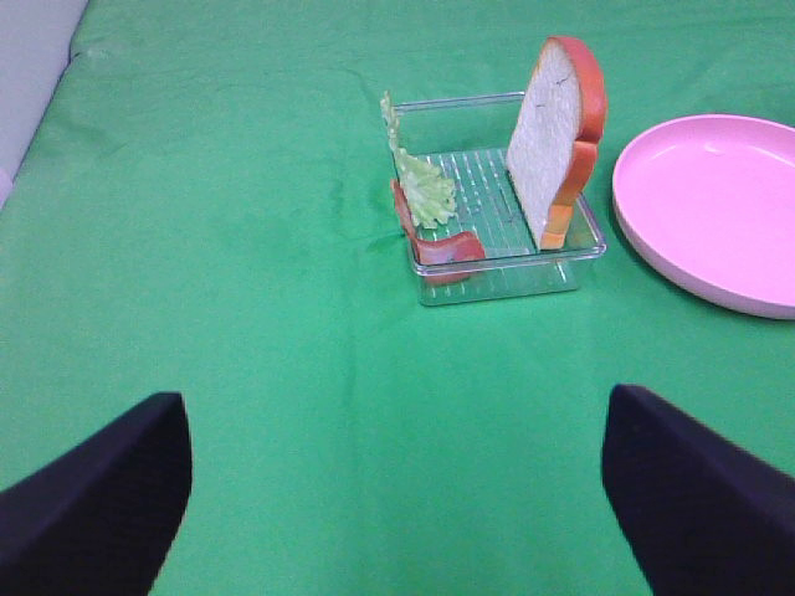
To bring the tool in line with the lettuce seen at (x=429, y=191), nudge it right.
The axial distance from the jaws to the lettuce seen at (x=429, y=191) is 39.7 cm.
